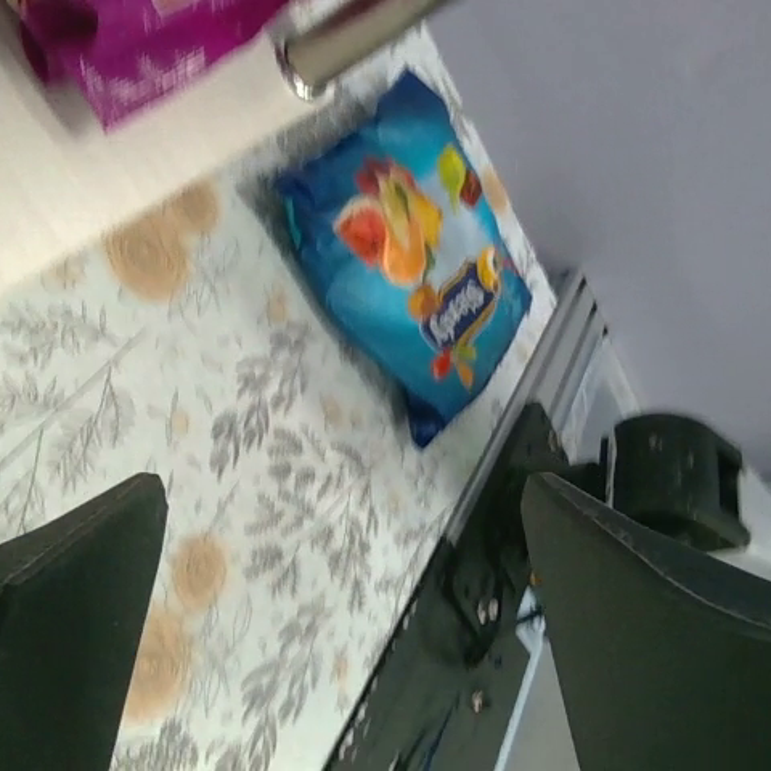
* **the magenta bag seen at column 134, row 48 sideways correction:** left: 6.2 centimeters
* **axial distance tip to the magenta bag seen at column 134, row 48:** 11.9 centimeters
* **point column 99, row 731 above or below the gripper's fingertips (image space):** below
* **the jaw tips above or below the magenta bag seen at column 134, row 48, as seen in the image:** below
